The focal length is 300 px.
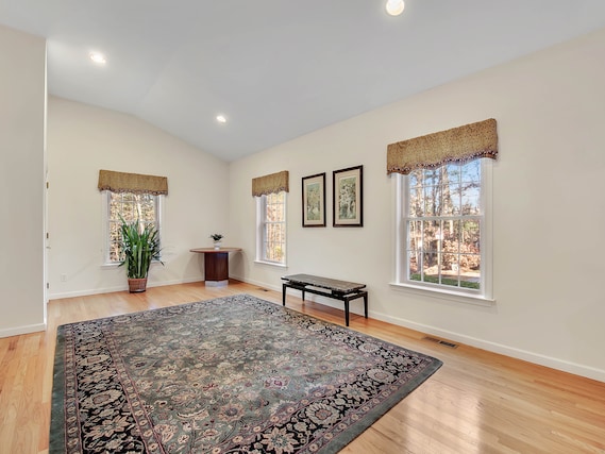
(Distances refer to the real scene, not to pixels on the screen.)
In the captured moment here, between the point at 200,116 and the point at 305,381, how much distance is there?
4.43 meters

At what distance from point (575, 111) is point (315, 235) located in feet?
10.4

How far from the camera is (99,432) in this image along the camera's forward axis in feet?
5.43

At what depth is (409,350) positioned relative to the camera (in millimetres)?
2807

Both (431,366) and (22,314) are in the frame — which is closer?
(431,366)

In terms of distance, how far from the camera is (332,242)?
4348 millimetres

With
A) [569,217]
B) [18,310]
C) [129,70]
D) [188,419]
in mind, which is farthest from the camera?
[129,70]

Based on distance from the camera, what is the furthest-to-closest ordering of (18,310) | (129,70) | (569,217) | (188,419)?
(129,70), (18,310), (569,217), (188,419)

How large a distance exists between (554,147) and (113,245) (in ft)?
20.8

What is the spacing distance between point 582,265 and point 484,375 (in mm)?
1166

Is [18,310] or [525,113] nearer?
[525,113]

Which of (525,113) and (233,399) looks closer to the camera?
(233,399)

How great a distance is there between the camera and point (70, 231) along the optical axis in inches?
193

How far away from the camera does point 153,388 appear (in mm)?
2130

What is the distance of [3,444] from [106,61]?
408 centimetres

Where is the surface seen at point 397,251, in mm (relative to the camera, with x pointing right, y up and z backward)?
(1123, -291, -3541)

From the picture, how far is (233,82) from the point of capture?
3.86 meters

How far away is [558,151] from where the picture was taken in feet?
8.12

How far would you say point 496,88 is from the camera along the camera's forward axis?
2.79 metres

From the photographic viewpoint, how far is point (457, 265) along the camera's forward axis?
3.14 m

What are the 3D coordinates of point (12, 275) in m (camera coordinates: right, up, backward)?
(-3.14, -0.53, -3.15)

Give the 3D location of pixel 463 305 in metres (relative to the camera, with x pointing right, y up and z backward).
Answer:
(1.61, -0.79, -3.01)

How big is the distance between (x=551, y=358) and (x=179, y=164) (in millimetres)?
6301
